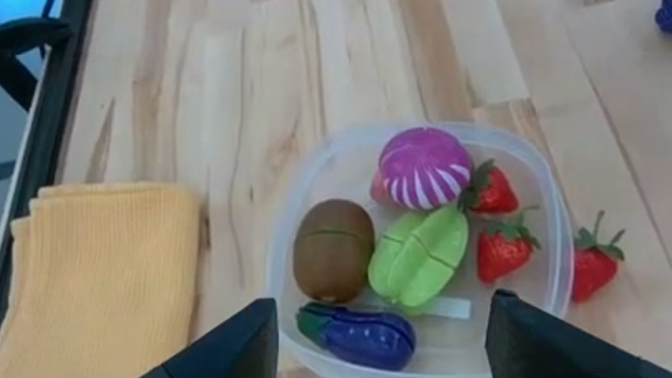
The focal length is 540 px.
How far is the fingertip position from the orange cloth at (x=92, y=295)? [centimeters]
31.3
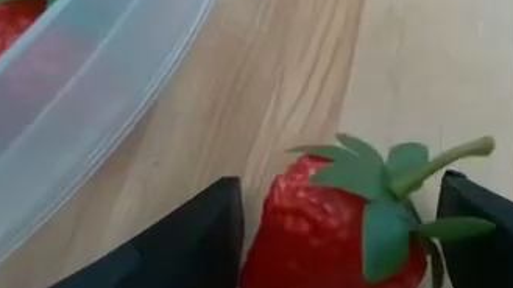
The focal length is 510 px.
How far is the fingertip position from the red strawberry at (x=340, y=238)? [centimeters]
1.9
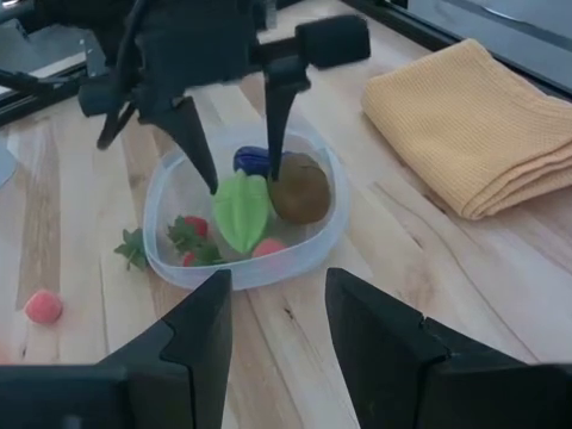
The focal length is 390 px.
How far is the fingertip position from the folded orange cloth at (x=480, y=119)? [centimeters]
32.4
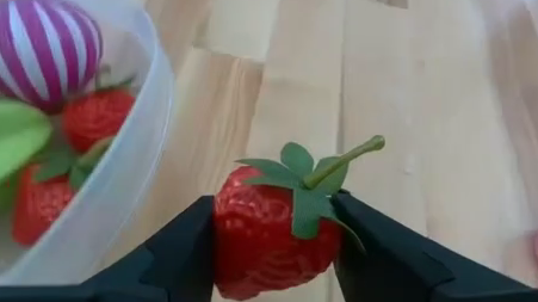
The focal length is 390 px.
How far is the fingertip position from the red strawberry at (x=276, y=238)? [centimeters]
2.3
